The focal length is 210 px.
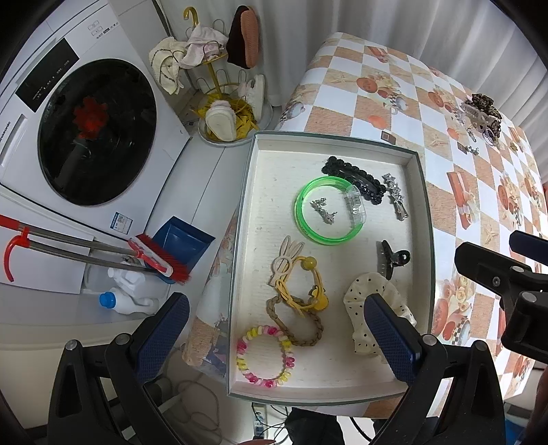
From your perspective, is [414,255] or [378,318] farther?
[414,255]

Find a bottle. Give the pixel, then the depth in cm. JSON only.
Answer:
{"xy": [127, 300], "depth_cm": 60.1}

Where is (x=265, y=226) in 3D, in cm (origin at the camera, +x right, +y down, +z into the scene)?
(-1.2, -0.8, 23.0)

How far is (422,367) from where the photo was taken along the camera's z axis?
4.8 cm

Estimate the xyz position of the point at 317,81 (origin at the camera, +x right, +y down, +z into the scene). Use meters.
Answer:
(0.071, -0.263, 0.291)

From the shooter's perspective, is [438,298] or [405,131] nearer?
[438,298]

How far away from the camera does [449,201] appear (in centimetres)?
22.8

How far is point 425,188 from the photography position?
19.9cm

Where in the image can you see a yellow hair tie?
(305, 284)

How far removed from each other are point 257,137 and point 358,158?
0.427 feet

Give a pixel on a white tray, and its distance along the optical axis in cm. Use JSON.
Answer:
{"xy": [421, 192], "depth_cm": 20.5}

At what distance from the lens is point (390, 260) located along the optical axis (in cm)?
19.9

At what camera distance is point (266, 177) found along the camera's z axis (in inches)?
9.63

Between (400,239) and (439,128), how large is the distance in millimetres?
250

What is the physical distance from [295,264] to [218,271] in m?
0.089

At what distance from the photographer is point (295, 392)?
179mm

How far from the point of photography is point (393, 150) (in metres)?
0.219

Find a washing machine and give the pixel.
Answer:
[92,130]

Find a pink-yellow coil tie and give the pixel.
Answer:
[265, 354]

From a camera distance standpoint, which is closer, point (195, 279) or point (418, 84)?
point (418, 84)

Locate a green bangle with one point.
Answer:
(329, 210)

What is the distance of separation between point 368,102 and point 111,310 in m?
0.932

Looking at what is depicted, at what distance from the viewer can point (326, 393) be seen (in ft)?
0.577
